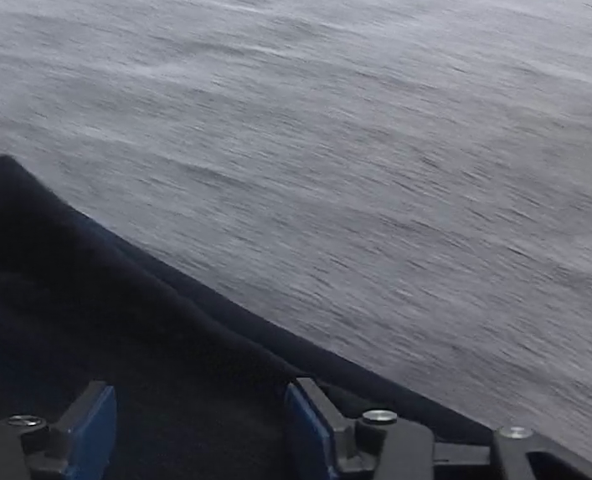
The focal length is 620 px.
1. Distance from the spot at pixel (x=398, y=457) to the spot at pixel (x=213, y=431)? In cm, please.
around 6.3 centimeters
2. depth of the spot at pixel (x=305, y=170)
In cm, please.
around 26.0 centimeters
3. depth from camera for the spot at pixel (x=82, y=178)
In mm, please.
around 243 millimeters
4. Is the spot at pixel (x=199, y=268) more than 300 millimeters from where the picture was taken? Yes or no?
no
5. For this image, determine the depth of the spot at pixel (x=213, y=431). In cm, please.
around 13.9 centimeters
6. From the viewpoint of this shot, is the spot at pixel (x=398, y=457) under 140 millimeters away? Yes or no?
yes
